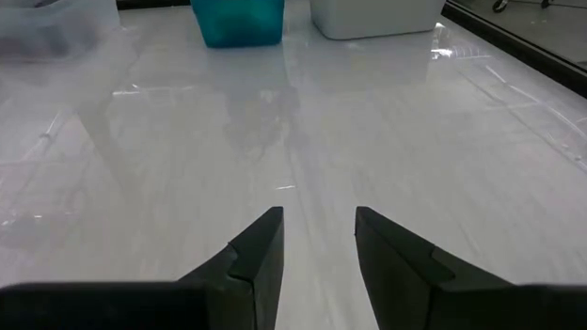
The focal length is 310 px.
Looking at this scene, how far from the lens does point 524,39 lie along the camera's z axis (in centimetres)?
40.0

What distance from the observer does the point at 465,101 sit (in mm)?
322

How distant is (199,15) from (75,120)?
20.4 centimetres

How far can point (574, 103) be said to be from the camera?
0.313m

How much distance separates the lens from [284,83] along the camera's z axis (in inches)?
14.04

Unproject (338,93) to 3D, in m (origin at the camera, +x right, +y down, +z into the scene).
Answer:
(0.049, -0.079, 0.337)

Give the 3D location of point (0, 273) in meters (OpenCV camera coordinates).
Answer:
(-0.180, 0.066, 0.184)

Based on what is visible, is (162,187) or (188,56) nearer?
(162,187)

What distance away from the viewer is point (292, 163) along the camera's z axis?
0.834 ft

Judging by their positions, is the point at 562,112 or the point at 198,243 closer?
the point at 198,243

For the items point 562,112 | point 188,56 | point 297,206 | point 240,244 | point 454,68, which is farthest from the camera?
point 188,56

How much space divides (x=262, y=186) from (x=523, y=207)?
18.9cm

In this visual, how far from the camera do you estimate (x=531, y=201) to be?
0.219m

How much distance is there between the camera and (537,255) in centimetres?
18.8

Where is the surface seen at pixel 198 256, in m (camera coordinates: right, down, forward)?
(-0.060, 0.058, 0.191)

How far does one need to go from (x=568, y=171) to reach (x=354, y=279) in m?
0.203

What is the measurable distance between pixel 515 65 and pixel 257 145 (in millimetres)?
346

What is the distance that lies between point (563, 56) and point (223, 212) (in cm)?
42.4

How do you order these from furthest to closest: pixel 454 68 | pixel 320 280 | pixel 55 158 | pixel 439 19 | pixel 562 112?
1. pixel 439 19
2. pixel 454 68
3. pixel 562 112
4. pixel 55 158
5. pixel 320 280

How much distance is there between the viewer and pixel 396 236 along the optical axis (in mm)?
81

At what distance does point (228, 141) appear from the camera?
27.7 centimetres

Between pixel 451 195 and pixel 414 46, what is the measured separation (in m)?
0.282

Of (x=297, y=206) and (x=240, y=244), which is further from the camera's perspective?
(x=297, y=206)
